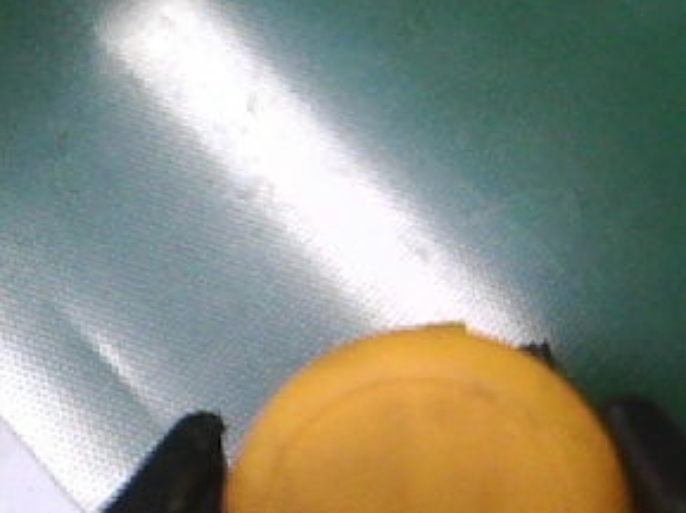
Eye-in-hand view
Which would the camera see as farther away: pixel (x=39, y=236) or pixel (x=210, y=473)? That would be pixel (x=39, y=236).
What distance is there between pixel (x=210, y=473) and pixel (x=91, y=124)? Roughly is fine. Straight line: 10 centimetres.
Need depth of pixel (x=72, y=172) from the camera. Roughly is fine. Maybe 19 centimetres.
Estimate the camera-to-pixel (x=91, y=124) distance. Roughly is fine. Close to 19 centimetres.
